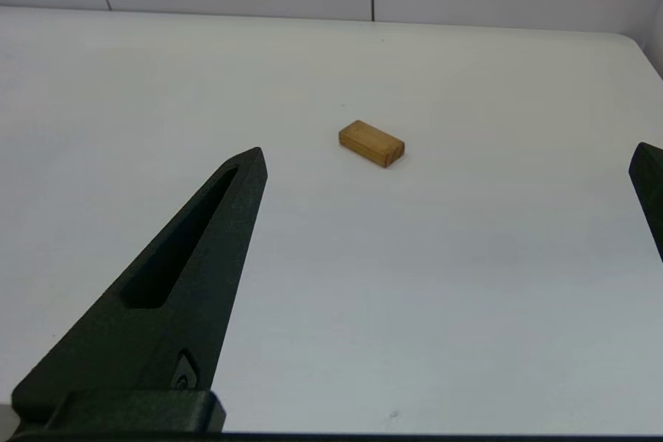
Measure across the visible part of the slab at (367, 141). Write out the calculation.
Real size ~ 6.0 cm
Endpoints: (343, 129), (399, 157)
Size in the image = sqrt((399 - 343)**2 + (157 - 129)**2) = 63 px
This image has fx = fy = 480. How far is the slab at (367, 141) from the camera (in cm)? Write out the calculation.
Depth = focal length * real size / size in the image = 480 * 6.0 / 63 = 45.7 cm
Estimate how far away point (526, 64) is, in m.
0.597
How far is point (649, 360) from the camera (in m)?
0.298
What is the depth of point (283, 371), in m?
0.290
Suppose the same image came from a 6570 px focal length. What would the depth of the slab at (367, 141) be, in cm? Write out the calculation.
Depth = focal length * real size / size in the image = 6570 * 6.0 / 63 = 625.7 cm
